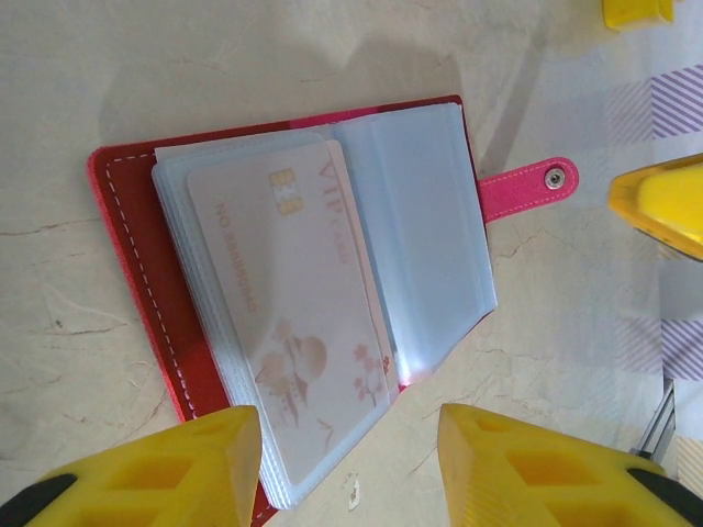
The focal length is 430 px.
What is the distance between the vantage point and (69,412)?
8.9 cm

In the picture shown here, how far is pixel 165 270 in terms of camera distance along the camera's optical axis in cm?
9.9

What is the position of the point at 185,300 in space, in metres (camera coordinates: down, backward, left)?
(0.008, -0.102, 0.038)

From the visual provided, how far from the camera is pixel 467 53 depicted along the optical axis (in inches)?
8.27

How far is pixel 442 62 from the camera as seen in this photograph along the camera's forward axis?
0.19 meters

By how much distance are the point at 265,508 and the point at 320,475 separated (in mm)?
17

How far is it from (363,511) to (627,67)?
0.52 m

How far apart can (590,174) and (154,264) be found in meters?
0.36

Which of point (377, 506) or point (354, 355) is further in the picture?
point (377, 506)

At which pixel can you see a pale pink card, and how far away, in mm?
(287, 276), 114 mm

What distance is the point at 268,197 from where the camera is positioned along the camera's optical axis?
110mm

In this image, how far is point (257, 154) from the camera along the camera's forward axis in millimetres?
110

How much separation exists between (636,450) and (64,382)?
555mm

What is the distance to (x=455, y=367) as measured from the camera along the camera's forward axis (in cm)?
19.8

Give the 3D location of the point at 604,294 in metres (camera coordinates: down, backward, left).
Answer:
(0.026, -0.378, -0.229)

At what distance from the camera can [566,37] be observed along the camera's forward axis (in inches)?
12.50

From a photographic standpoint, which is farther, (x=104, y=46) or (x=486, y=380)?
(x=486, y=380)

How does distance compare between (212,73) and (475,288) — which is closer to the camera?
(212,73)
